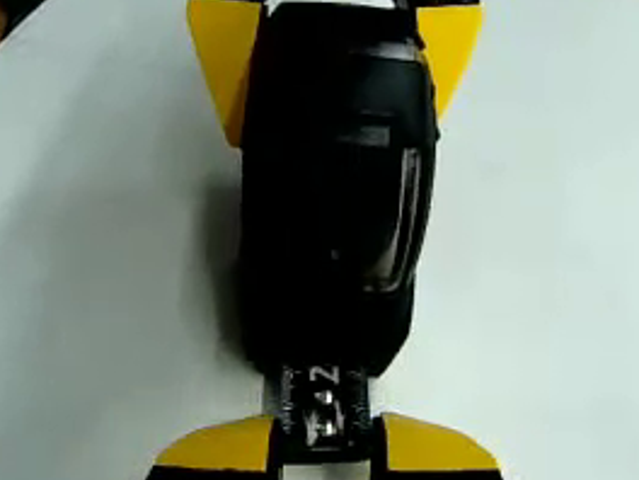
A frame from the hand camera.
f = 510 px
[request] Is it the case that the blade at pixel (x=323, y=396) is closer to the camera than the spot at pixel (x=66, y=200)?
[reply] Yep.
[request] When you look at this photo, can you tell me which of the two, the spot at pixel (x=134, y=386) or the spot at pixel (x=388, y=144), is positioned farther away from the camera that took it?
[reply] The spot at pixel (x=134, y=386).
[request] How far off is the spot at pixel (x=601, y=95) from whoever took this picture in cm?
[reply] 27.0cm.
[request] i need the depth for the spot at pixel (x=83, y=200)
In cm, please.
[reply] 18.6cm.
